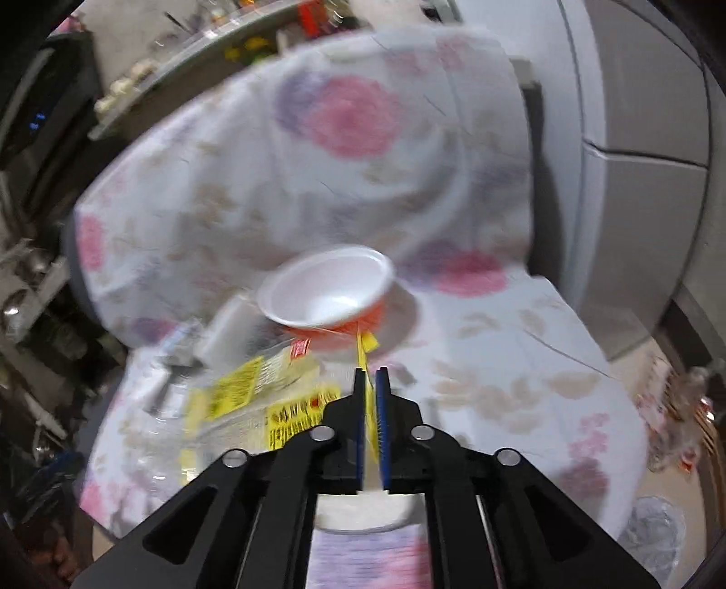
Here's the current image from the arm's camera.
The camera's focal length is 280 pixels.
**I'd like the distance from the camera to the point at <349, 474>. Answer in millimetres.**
It's 67 millimetres away.

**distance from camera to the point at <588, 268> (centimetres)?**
It's 35.4 centimetres away.

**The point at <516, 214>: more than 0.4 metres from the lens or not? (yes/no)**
no

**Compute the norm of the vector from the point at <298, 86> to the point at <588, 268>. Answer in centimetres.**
I'd say 50.1 centimetres.

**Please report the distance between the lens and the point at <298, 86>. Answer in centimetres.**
About 24.4 centimetres.

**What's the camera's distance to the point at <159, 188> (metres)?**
Maybe 0.273 metres.

